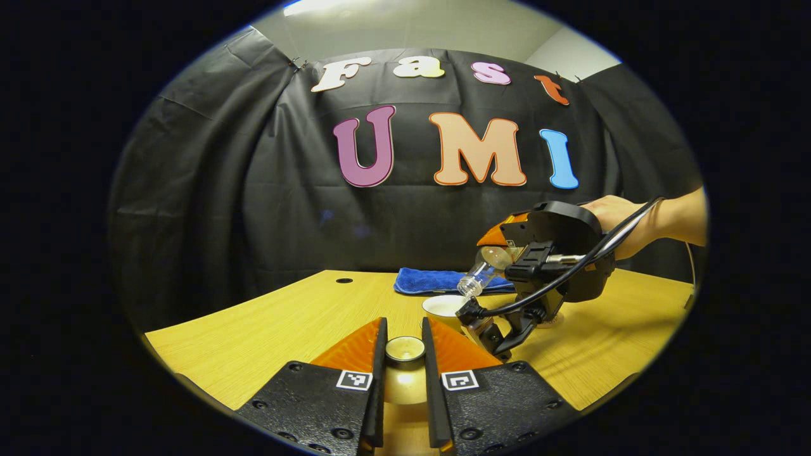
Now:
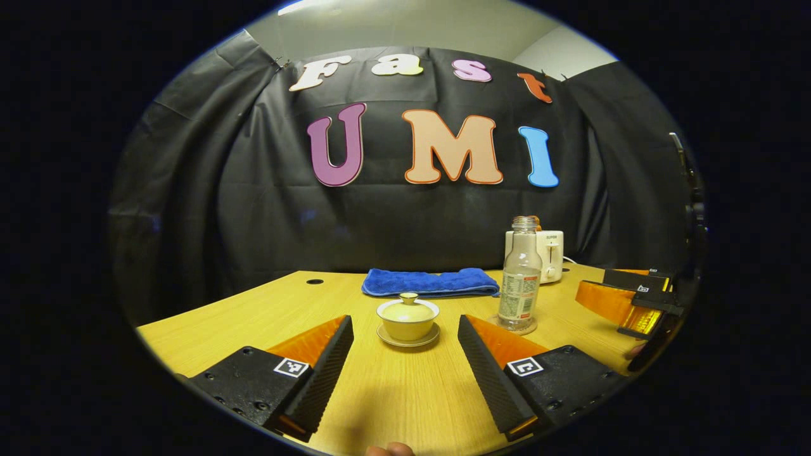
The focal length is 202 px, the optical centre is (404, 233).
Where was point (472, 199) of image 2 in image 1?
[497, 200]
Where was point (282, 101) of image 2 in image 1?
[304, 102]
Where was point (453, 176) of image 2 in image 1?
[480, 178]
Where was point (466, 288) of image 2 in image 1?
[495, 286]
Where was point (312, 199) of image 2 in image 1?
[339, 199]
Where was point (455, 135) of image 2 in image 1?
[480, 138]
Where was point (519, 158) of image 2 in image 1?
[541, 160]
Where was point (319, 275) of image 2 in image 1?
[347, 274]
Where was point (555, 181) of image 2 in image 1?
[575, 183]
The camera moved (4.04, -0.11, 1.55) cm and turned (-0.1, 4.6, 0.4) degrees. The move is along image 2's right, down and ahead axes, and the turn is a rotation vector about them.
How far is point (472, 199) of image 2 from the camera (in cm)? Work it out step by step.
Match in image 1: (497, 200)
Lens distortion: small
Without the rotation = (497, 200) rotated by (0.1, -4.6, -0.4) degrees = (478, 200)
Parallax in x = 478 - 472 = 6 px, too small to triangulate
Depth by eye ~ 63.3 cm
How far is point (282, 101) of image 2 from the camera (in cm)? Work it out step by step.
Match in image 1: (304, 102)
Lens distortion: too large to triangulate
Depth by eye ~ 57.4 cm
